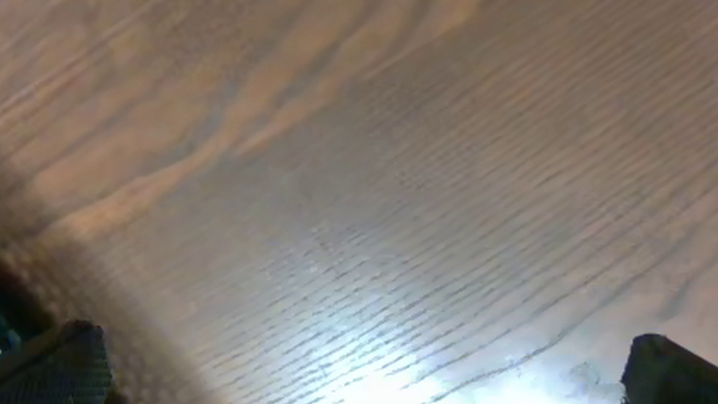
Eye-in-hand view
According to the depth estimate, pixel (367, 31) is 265 millimeters from the camera.
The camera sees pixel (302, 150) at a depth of 278 millimeters.
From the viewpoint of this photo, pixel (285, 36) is 268 millimeters away.
